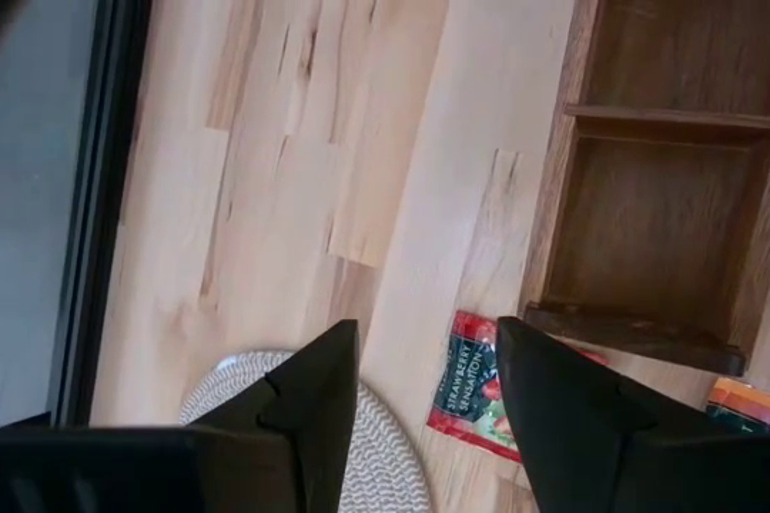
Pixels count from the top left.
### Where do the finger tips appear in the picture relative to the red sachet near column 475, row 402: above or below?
above

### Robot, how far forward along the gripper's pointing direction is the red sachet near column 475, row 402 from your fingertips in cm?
approx. 10.3cm

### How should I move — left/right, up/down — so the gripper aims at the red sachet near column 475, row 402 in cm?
right by 3.5cm; down by 9.5cm

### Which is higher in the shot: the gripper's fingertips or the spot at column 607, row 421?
the gripper's fingertips

